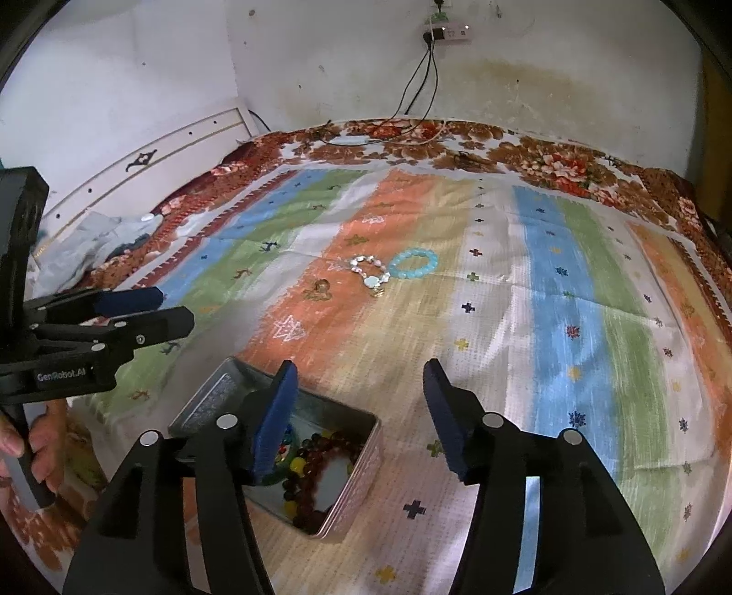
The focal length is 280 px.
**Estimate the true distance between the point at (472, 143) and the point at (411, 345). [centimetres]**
approximately 78.7 cm

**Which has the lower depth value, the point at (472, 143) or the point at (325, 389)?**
the point at (325, 389)

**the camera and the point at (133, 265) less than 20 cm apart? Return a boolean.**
false

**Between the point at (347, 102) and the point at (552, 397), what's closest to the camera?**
the point at (552, 397)

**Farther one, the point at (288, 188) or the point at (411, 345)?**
the point at (288, 188)

